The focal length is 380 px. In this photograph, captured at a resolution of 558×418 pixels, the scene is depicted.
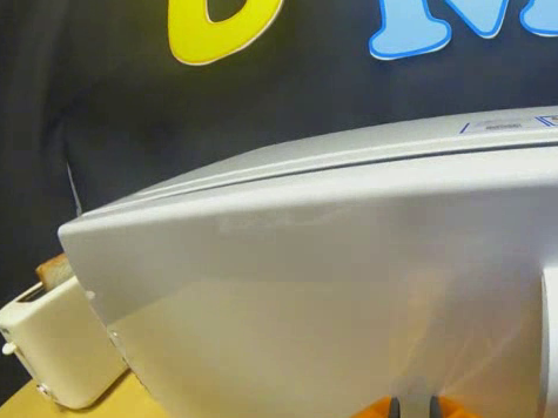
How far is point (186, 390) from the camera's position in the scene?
22.9 cm

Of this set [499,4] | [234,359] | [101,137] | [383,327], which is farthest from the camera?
[101,137]

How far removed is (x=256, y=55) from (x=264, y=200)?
52.9 centimetres

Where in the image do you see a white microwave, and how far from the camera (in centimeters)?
(408, 282), 10.8 centimeters

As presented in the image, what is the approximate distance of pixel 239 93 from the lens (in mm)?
612

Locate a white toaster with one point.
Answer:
[55, 341]

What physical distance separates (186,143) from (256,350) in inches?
23.62

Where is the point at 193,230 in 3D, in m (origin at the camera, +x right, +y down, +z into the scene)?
(-0.034, 0.009, 0.149)

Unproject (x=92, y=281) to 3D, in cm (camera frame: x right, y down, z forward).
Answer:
(-12.8, 4.7, 23.1)

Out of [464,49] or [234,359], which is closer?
[234,359]

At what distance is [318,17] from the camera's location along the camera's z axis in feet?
1.646

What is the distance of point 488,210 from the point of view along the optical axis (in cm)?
8.8

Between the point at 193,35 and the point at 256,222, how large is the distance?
0.651m

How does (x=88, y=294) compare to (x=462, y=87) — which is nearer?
(x=88, y=294)

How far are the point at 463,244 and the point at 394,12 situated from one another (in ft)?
1.544

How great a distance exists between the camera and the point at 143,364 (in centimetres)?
24.7

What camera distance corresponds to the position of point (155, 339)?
21.3 cm

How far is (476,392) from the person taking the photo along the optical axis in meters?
0.111

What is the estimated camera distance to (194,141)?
688 mm
